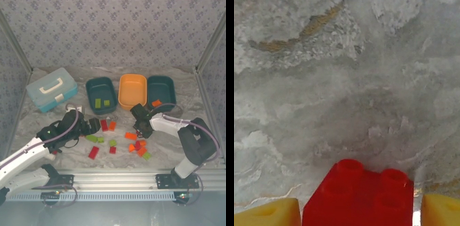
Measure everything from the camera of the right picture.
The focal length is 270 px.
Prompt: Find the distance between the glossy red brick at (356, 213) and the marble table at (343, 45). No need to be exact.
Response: 6 centimeters or so.

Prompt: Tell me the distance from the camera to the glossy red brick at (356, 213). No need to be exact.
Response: That's 8 centimeters.

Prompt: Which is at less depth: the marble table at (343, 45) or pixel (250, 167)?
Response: That would be the marble table at (343, 45).

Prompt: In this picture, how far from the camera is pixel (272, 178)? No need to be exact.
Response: Its depth is about 12 centimeters.

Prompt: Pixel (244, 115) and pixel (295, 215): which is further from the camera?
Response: The more distant is pixel (244, 115).

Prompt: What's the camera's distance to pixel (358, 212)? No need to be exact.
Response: Roughly 8 centimeters.

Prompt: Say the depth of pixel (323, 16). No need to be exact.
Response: It's about 9 centimeters away.

